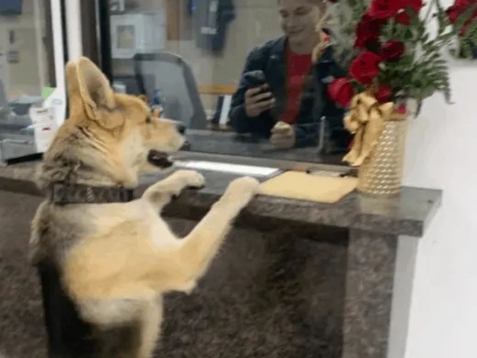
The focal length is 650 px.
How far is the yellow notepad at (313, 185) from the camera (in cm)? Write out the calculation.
Opposite edges: (262, 182), (352, 191)
Physical size ≈ 23.4 cm
Size in the image = √((352 − 262)² + (191 − 182)²) = 90 px
Distance = focal length × physical size ÷ size in the image = 650 × 23.4 ÷ 90 = 169.0 cm
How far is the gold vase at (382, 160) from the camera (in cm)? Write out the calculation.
Opposite edges: (395, 115), (387, 196)
Physical size ≈ 19.4 cm
Size in the image = √((395 − 387)² + (196 − 115)²) = 81 px
Distance = focal length × physical size ÷ size in the image = 650 × 19.4 ÷ 81 = 155.7 cm
